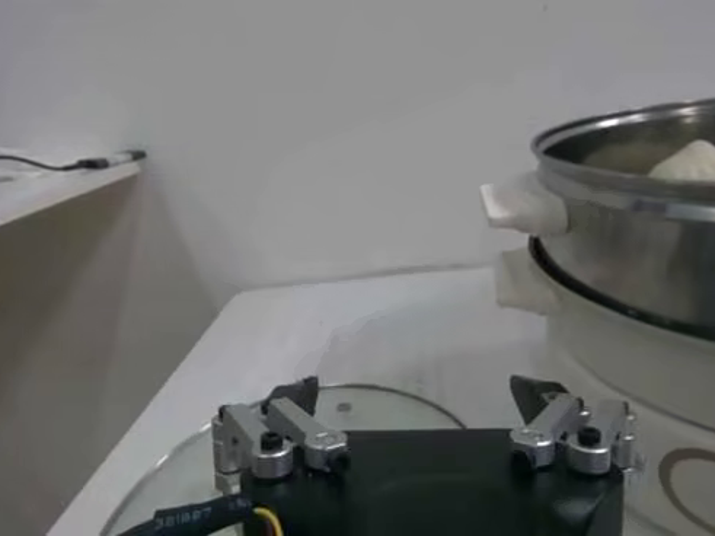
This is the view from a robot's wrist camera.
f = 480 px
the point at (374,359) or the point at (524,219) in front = The point at (524,219)
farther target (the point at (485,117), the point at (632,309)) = The point at (485,117)
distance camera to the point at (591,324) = 26.2 centimeters
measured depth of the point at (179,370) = 55.3 centimeters
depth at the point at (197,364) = 55.8 centimeters
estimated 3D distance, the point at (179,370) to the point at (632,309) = 47.6 centimeters
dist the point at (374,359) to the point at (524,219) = 27.8 centimeters
